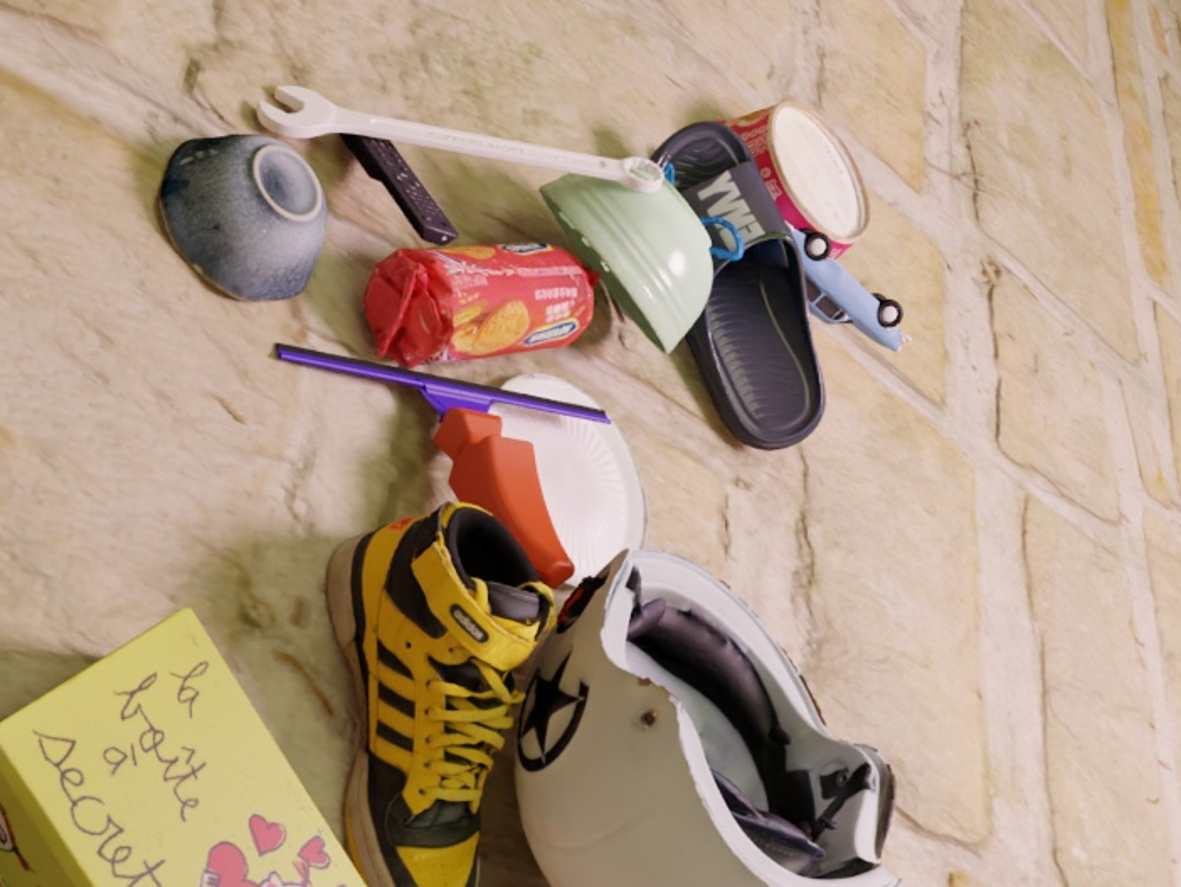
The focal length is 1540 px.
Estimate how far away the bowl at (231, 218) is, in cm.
91.6
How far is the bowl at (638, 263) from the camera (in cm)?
110.3
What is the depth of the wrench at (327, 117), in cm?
101.5
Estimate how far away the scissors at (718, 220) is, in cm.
117.7
